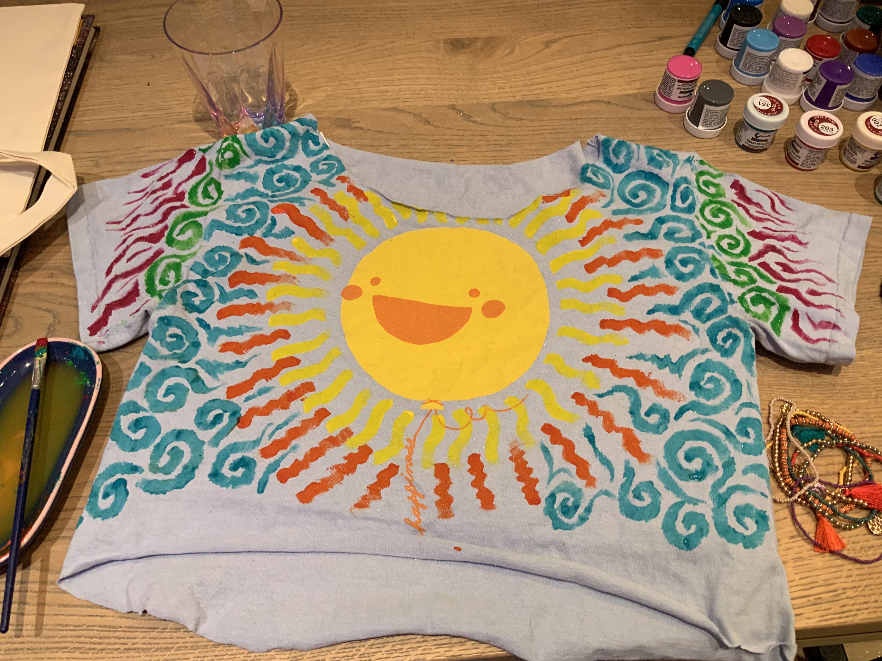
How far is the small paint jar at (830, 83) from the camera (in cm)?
84.9
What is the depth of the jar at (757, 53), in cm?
87.7
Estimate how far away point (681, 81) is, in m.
0.83
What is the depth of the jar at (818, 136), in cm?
80.6
